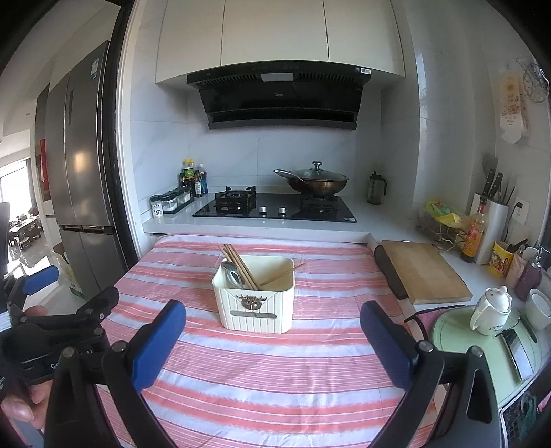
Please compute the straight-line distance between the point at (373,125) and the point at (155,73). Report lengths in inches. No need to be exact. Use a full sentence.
The point at (373,125) and the point at (155,73) sit about 52 inches from each other.

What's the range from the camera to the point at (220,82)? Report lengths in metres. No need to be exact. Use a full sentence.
Looking through the camera, the point at (220,82) is about 0.86 metres away.

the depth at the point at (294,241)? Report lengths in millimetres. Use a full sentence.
Measured from the camera, the point at (294,241) is 806 millimetres away.

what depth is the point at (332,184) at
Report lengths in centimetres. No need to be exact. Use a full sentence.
From where the picture was taken, the point at (332,184) is about 93 centimetres away.

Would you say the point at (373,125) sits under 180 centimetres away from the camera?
Yes.

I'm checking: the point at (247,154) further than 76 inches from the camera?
No.

